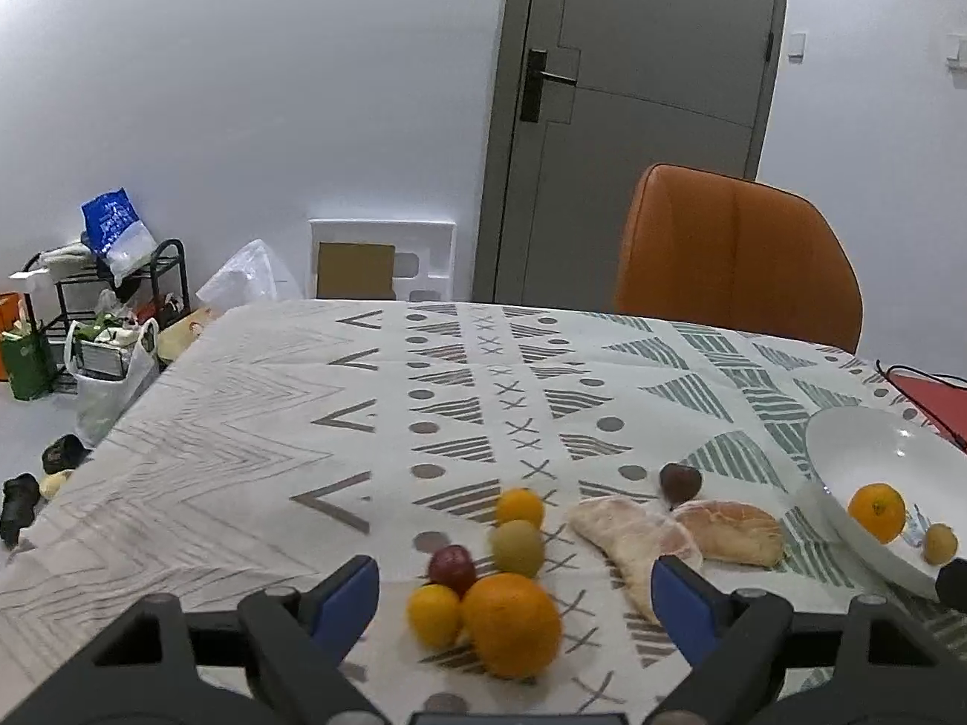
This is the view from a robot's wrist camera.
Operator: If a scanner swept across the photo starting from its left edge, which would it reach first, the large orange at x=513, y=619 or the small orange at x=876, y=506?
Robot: the large orange
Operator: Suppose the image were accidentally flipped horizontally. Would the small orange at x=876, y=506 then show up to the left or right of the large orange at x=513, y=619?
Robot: left
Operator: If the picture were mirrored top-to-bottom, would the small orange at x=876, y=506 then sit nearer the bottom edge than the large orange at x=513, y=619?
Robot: yes
